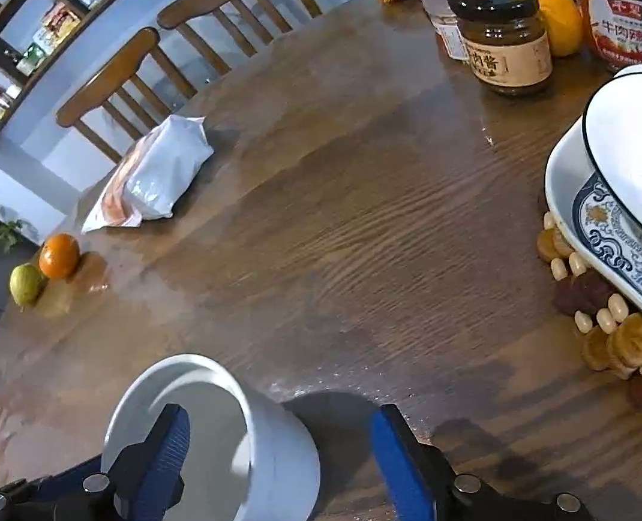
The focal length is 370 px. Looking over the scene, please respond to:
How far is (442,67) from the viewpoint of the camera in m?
0.262

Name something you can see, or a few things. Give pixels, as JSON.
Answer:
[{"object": "white bowl", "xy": [282, 475]}, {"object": "beaded trivet", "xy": [630, 343]}]

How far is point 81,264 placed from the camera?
40.0cm

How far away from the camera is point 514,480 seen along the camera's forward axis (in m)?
0.108

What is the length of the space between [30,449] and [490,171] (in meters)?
0.478

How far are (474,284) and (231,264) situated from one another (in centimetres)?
15.8

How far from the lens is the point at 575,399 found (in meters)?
0.113

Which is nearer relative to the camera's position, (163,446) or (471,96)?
(163,446)

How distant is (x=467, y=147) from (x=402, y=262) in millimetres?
88

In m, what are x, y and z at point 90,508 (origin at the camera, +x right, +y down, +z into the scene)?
(-0.048, 0.051, 0.053)

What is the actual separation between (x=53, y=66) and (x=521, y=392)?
150.1cm

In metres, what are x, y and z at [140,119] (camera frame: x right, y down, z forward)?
(-0.567, -0.482, 1.045)

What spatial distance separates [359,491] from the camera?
0.131 m

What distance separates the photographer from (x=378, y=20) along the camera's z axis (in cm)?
36.9

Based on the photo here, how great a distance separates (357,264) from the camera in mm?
197

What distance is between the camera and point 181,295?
0.257 m

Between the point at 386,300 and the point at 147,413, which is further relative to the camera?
the point at 386,300

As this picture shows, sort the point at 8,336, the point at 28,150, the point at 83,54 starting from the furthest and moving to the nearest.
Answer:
1. the point at 28,150
2. the point at 83,54
3. the point at 8,336
